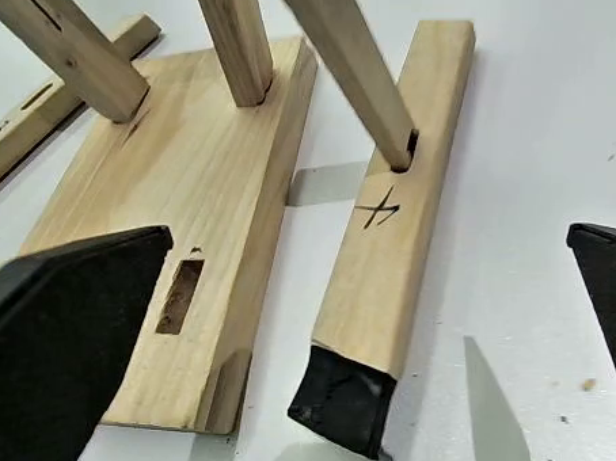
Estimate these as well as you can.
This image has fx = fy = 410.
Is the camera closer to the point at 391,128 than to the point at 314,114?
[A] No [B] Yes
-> B
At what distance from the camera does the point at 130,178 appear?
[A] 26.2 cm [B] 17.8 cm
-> A
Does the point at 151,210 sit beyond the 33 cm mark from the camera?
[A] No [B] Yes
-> A
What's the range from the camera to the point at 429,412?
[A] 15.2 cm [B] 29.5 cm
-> A
